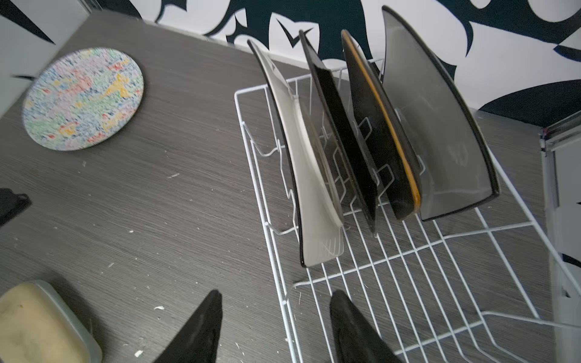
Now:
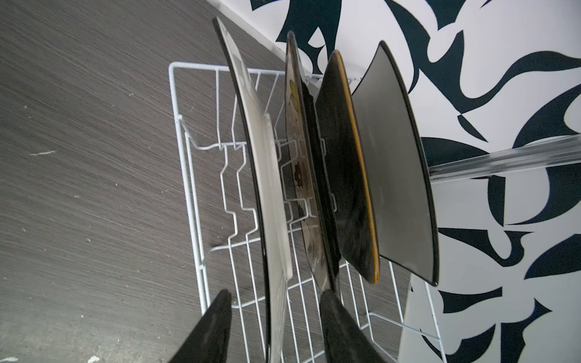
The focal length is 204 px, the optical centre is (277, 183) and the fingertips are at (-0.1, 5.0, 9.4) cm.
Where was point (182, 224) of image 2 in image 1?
[257, 214]
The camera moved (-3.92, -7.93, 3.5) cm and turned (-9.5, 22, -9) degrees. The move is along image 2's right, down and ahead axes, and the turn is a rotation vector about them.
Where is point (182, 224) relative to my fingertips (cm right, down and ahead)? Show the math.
Same point in image 1: (257, 214)
Lens distortion: small
Without the rotation = (257, 214) rotated by (9.5, -22, 9) degrees = (169, 171)
Disparity in y = 171 − 224 = -53 px
Pixels from centre = 171 − 183 = -12 px
Depth = (focal length × move down − pixels from centre × move ahead) ÷ disparity = (204 × (-7.93) − (-12) × 3.5) ÷ (-53) = (-1617.72 − (-42)) ÷ (-53) = -1575.72 ÷ (-53) = 29.7 cm
Right of the camera ≈ -13.8 cm
Down from the camera ≈ 5.5 cm
Offset = (right, down, depth) − fingertips = (-13.8, 5.5, 29.7) − (-0.1, 5.0, 9.4) = (-13.7, 0.5, 20.3) cm
If I closed now, would that point be between the fingertips? no
